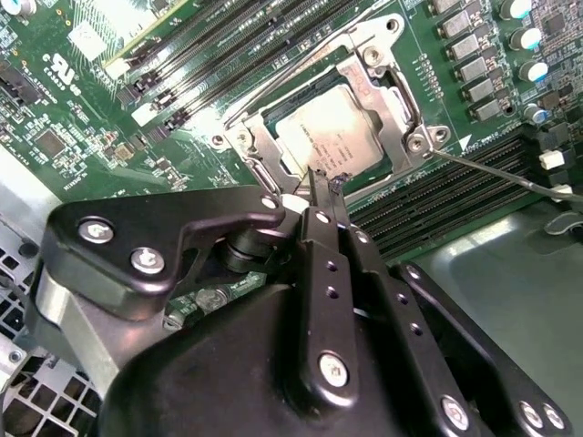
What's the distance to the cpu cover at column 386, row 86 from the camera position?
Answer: approximately 6.5 inches
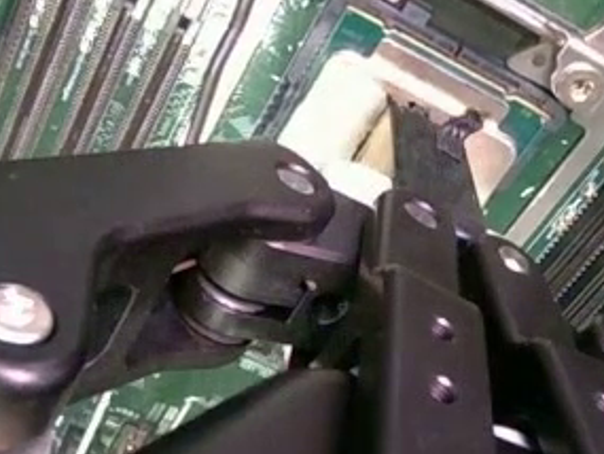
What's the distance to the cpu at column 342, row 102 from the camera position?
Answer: approximately 6.3 inches
